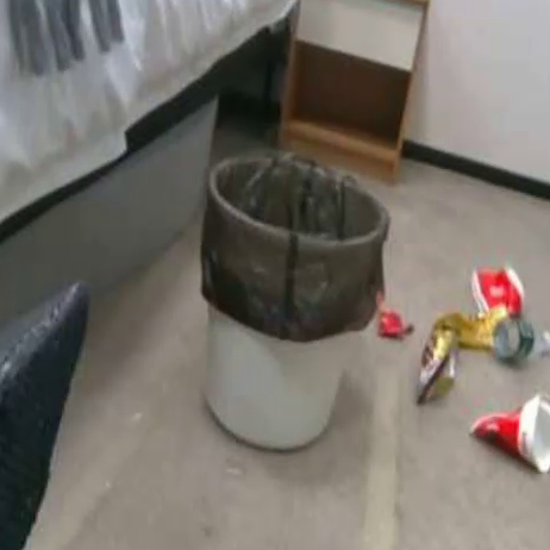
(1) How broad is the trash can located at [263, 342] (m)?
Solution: approximately 0.232 m
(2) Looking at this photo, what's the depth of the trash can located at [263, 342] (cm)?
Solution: approximately 75.0 cm
